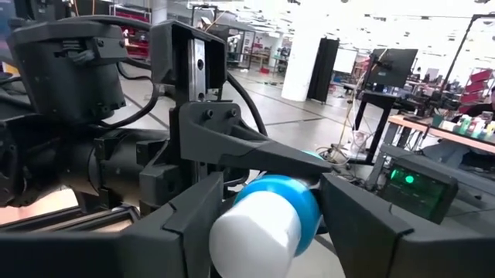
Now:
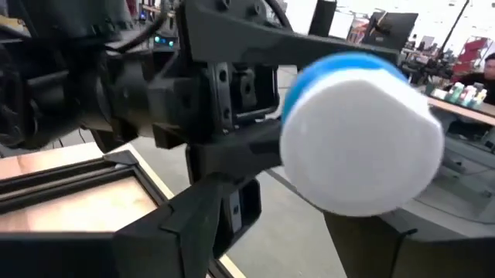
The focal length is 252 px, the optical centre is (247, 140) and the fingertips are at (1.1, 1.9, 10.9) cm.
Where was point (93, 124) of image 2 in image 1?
[80, 187]
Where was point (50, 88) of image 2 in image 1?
[42, 151]
